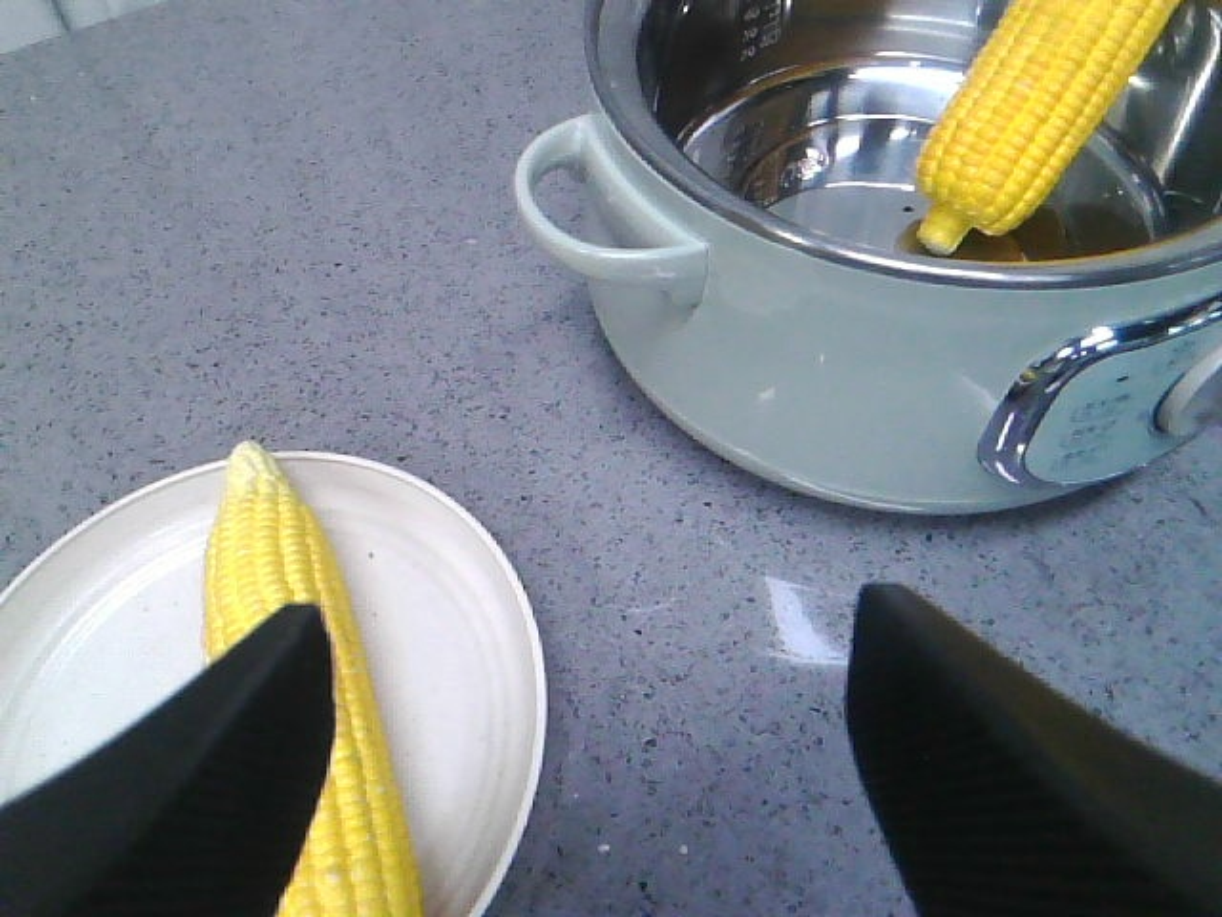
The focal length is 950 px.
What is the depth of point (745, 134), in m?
0.427
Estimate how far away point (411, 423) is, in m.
0.394
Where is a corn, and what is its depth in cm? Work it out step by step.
Position in the image: (1058, 58)
Endpoints: (971, 71), (1081, 144)
Span in pixels = √((1081 − 971)² + (144 − 71)²) = 132 px
Real span ≈ 4.7 cm
Depth = focal length × real span ÷ span in pixels = 950 × 4.7 ÷ 132 = 33.8 cm
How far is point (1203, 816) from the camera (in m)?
0.070
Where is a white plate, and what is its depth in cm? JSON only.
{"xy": [104, 616], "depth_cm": 33.7}
